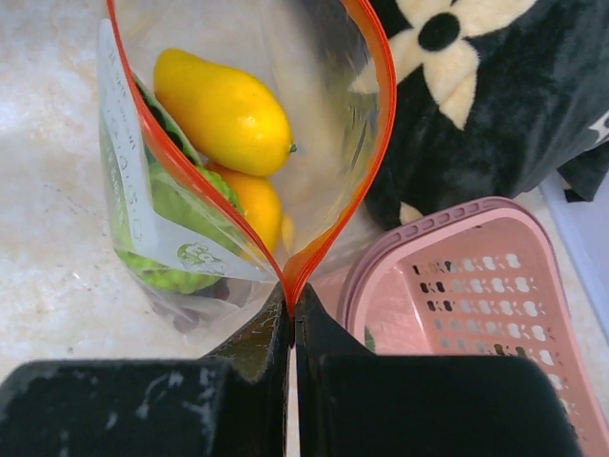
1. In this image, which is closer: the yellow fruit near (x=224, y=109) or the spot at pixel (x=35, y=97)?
the yellow fruit near (x=224, y=109)
